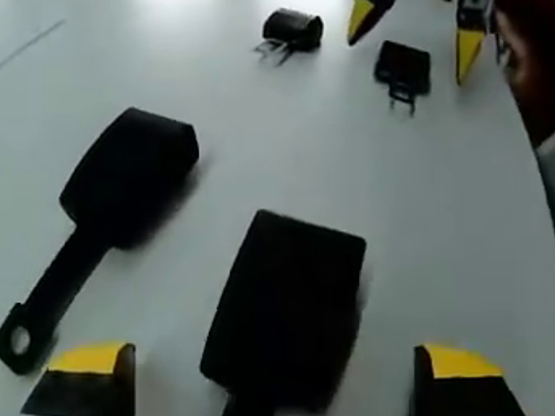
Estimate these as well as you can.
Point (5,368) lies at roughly 114 millimetres from the camera.
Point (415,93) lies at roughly 264 millimetres from the camera.
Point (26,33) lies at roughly 340 millimetres from the camera.
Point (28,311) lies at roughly 128 millimetres from the camera.
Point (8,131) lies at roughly 212 millimetres from the camera.
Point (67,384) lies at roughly 74 millimetres from the camera.
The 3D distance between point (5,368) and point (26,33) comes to 453 millimetres.
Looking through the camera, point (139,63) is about 272 millimetres away.
